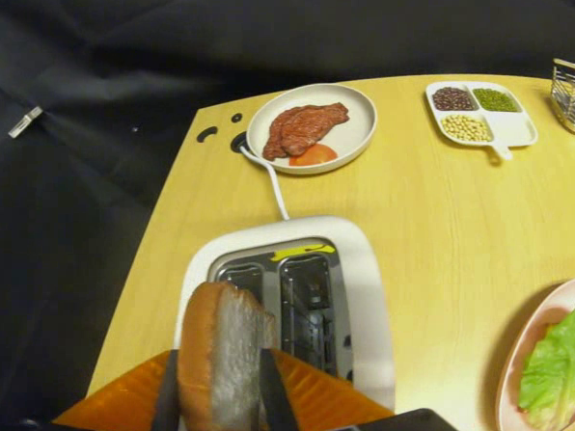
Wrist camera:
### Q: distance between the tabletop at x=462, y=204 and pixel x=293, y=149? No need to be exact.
About 246 millimeters

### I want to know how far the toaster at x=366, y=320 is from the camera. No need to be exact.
About 147 millimeters

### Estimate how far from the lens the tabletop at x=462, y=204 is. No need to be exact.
About 336 millimeters

